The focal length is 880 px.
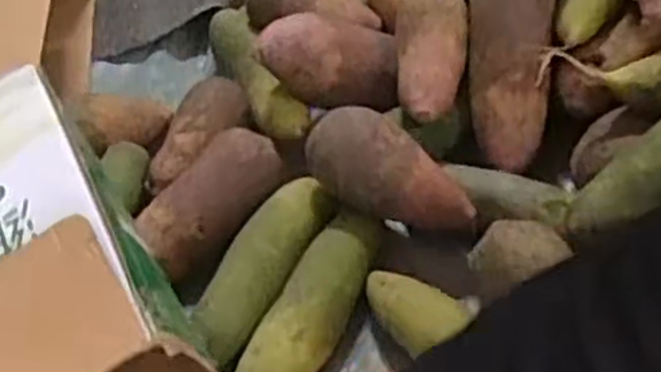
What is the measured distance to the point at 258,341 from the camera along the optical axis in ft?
2.087

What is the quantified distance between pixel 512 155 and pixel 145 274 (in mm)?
392

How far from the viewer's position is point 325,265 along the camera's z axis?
0.659m

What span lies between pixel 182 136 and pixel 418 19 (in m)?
0.229

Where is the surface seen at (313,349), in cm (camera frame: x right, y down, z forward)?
(-1.3, 11.6, 63.7)

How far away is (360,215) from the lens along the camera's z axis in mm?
703

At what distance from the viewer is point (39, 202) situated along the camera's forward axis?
1.661ft

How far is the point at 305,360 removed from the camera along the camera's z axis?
0.636 m

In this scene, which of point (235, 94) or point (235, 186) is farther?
point (235, 94)

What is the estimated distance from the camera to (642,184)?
2.140 ft

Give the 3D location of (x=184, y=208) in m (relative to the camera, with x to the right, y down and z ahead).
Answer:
(-0.115, 0.018, 0.691)

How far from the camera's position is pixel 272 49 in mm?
751

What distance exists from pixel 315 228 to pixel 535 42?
24.6 centimetres

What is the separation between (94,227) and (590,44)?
474mm

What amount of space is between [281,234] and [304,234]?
18 mm

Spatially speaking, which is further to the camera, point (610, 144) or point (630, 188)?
point (610, 144)

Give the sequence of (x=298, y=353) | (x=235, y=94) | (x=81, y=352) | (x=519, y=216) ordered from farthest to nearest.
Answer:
(x=235, y=94), (x=519, y=216), (x=298, y=353), (x=81, y=352)

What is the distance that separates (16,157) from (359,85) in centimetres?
35.3

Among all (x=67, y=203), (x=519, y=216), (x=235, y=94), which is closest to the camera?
(x=67, y=203)

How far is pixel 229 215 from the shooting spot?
0.710m

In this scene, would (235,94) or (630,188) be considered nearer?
(630,188)

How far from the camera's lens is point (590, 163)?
73.8 centimetres

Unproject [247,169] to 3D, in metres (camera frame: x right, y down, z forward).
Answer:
(-0.069, -0.013, 0.726)
